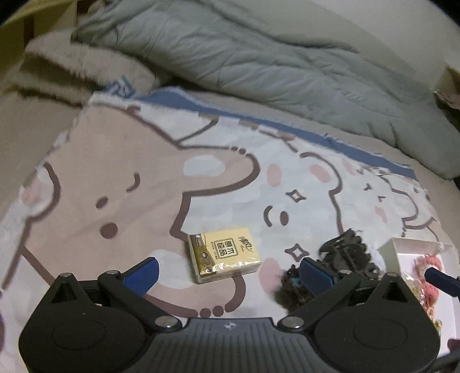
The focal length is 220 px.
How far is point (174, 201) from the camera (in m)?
0.28
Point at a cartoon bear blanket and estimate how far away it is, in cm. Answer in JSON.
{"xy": [146, 172], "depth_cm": 30.1}
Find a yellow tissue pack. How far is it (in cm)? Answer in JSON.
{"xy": [221, 254], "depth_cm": 23.1}
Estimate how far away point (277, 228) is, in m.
0.29
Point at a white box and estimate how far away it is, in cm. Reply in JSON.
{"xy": [412, 248], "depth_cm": 30.7}
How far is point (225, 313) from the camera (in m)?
0.21
